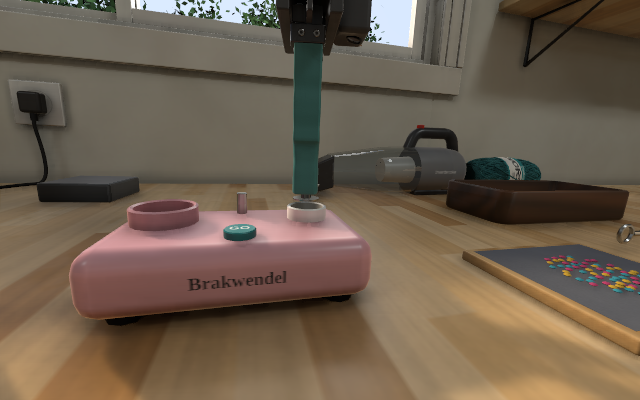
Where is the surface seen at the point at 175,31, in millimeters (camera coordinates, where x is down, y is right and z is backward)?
(-373, -320, -613)

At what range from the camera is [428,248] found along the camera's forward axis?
0.294 meters

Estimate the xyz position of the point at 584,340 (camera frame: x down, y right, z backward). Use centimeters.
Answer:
(8.1, 15.2, -15.9)

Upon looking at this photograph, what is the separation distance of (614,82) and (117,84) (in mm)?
1442

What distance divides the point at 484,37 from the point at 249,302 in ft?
3.057

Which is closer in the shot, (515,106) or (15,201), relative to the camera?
(15,201)

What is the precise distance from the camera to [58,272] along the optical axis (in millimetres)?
212

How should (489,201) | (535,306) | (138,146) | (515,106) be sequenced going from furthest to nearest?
(515,106), (138,146), (489,201), (535,306)

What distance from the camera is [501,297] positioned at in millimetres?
202

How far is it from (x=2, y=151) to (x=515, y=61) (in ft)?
4.169

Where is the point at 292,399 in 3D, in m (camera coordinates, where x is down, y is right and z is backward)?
(0.083, -0.011, -0.115)

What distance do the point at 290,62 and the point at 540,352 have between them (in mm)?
662

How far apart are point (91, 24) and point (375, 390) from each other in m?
0.759

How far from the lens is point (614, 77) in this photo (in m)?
0.907

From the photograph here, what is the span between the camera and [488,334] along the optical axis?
161mm

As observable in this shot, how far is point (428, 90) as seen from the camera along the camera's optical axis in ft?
2.425

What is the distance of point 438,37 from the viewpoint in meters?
0.739

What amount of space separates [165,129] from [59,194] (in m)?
0.255

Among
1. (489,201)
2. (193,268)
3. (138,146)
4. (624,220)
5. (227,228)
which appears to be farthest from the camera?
(138,146)

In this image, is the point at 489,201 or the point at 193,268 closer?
the point at 193,268

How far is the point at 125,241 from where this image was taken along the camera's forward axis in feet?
0.515

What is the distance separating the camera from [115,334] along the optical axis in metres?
0.149

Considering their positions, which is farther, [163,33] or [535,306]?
[163,33]
